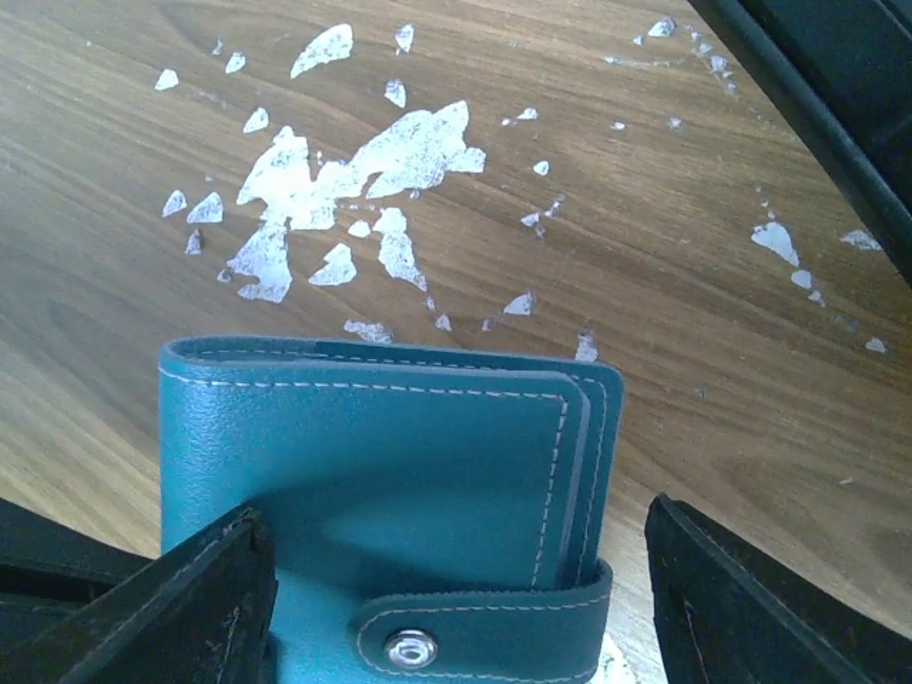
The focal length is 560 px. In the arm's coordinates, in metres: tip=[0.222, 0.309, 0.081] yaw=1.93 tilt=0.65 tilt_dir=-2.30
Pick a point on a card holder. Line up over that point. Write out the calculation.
Card holder: pixel (425, 483)
Where the gripper would land: (461, 535)
Offset right in the image ~ -0.004 m
Offset up in the image ~ 0.010 m
Image right, in the arm's axes = (cos(yaw), sin(yaw)) = (cos(1.93), sin(1.93)) = (-0.352, 0.936)
Image up, in the arm's axes = (-sin(yaw), cos(yaw)) = (-0.936, -0.352)
Move = offset right * image right + offset up * image up = -0.004 * (-0.352, 0.936) + 0.010 * (-0.936, -0.352) = (-0.008, -0.007) m
Target = tip + move = (0.222, 0.309) + (-0.008, -0.007) = (0.214, 0.302) m
Distance to move = sqrt((-0.008)**2 + (-0.007)**2) = 0.011 m
Already lined up (within 0.02 m)? 0.011 < 0.02, so yes
